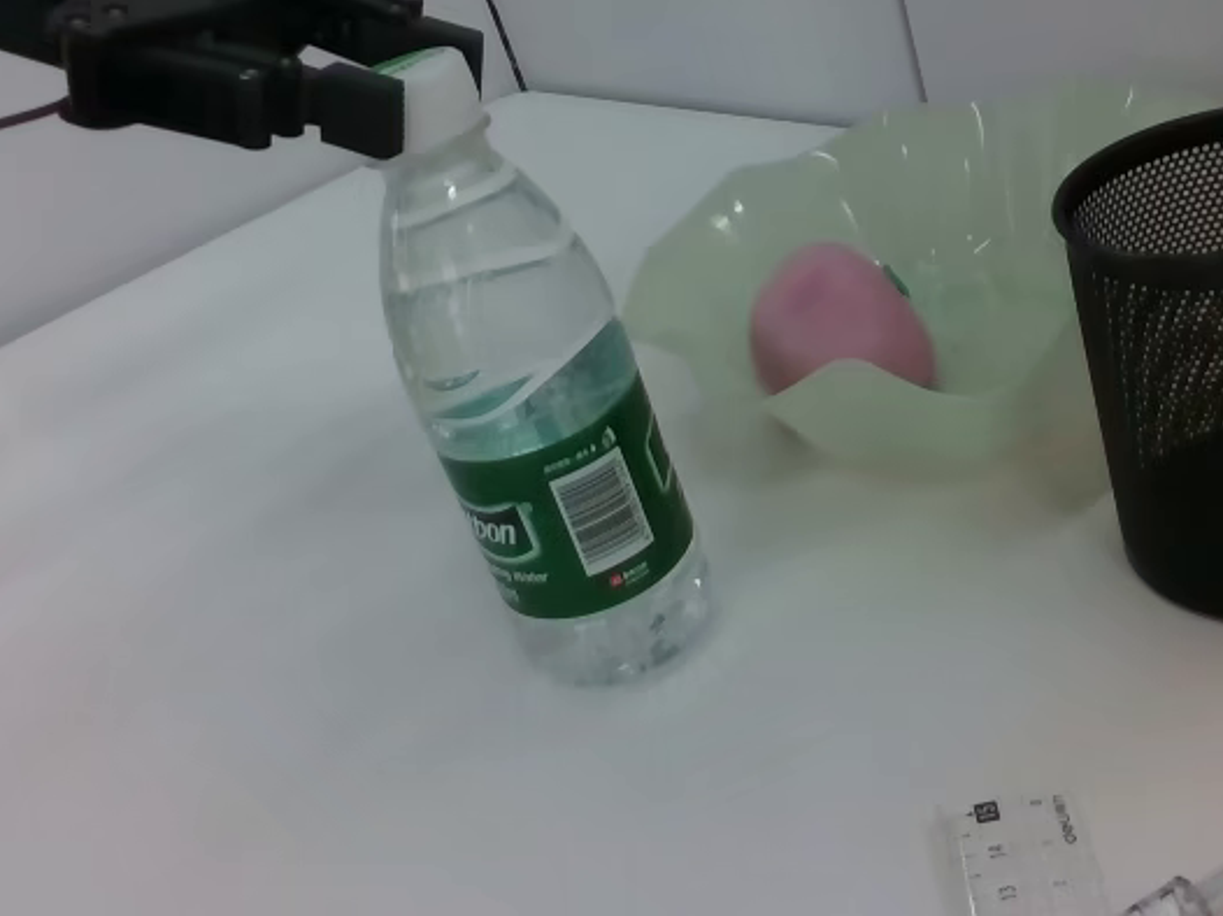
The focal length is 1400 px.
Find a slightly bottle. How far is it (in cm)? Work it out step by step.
Location: (512, 352)
Opposite edges: (400, 61), (636, 675)
Size in pixels = √((636 - 400)² + (675 - 61)²) = 658 px
Physical size ≈ 17.7 cm
Distance from the camera = focal length · physical size / size in pixels = 1400 · 17.7 / 658 = 37.7 cm
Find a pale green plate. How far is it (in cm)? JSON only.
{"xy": [942, 194], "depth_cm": 55.3}
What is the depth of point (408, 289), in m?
0.351
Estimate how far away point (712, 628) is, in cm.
40.9
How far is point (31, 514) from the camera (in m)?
0.619
